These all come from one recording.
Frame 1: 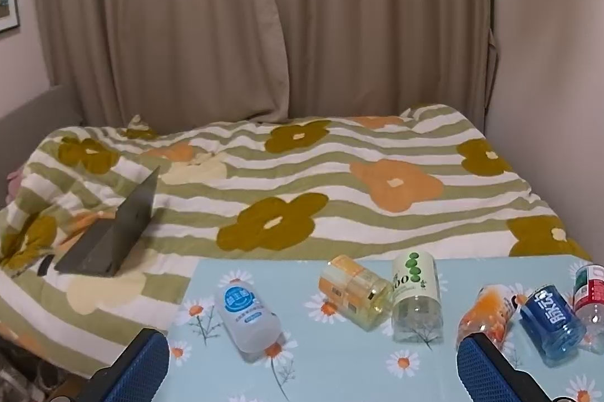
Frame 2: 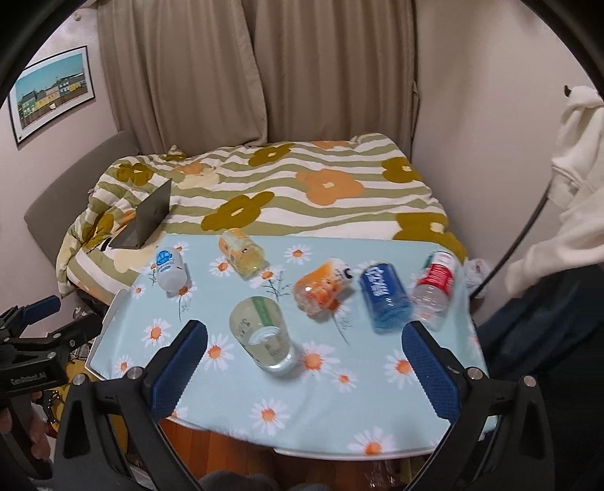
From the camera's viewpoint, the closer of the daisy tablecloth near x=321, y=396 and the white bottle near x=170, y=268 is the daisy tablecloth.
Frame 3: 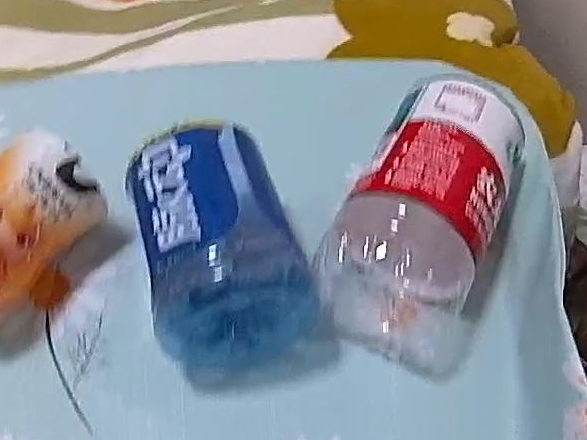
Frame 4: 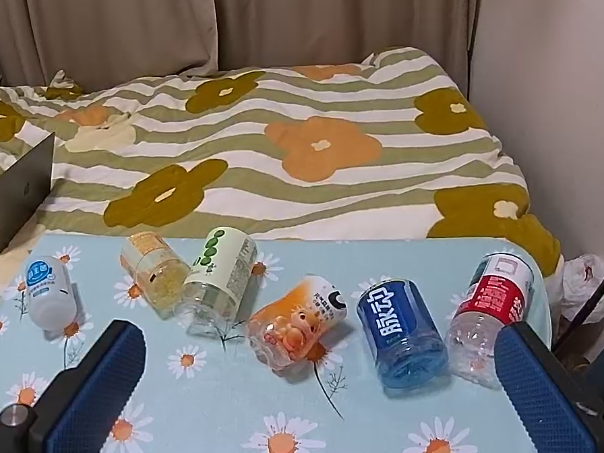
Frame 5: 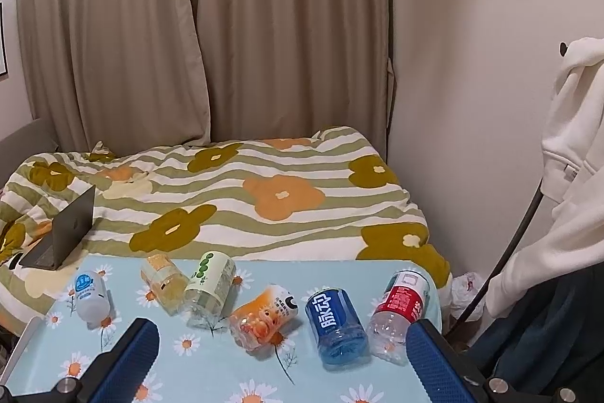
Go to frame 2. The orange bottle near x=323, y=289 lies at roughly 0.337 meters from the camera.
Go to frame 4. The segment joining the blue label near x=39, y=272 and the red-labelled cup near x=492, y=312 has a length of 0.489 meters.
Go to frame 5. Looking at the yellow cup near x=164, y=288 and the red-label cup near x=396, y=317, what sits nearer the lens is the red-label cup.
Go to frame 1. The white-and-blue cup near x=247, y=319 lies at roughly 0.377 meters from the camera.
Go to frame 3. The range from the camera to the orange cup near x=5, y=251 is 0.248 meters.
